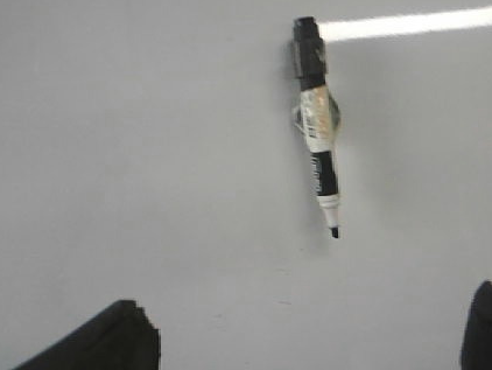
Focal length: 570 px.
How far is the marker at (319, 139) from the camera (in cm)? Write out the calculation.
Real size: about 12.4 cm
Endpoints: (310, 18), (326, 223)
Apparent size = sqrt((326 - 310)^2 + (223 - 18)^2) = 206 px
Distance = focal length * real size / apparent size = 570 * 12.4 / 206 = 34.3 cm
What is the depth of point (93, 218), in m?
0.378
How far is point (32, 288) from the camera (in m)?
0.387
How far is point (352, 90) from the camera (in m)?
0.368
